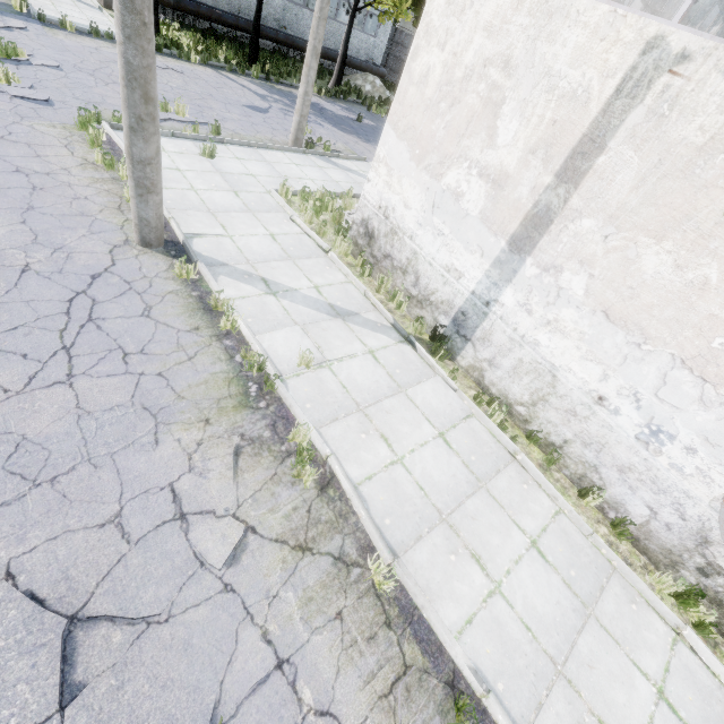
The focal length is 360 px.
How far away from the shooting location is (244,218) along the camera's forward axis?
8633 mm

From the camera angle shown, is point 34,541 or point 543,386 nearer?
point 34,541

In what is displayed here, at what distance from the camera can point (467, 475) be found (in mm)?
5672

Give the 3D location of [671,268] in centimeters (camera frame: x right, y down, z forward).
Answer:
(397, -120, 464)

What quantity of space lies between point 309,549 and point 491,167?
6.33 meters

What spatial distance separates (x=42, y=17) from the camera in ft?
43.0

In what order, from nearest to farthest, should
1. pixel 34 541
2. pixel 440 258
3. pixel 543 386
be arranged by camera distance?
pixel 34 541 < pixel 543 386 < pixel 440 258

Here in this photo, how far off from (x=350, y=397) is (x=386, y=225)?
425 cm

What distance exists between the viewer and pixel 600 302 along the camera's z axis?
17.5ft

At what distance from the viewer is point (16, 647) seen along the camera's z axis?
2875mm

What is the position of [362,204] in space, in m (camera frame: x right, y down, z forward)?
(0.01, -3.67, 8.42)

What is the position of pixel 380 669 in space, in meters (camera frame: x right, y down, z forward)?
(0.19, 3.09, 3.64)

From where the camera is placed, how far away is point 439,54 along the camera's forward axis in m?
6.20

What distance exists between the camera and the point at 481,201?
20.6 ft

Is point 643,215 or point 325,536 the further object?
point 643,215

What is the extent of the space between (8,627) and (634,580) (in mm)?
7294

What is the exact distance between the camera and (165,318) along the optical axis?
18.9ft

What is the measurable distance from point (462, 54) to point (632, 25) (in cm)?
246

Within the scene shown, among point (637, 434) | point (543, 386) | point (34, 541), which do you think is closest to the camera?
point (34, 541)

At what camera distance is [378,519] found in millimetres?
4691

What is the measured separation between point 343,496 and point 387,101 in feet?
91.8

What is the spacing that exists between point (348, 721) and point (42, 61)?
17.1 m

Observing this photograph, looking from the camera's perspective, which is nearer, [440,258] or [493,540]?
[493,540]
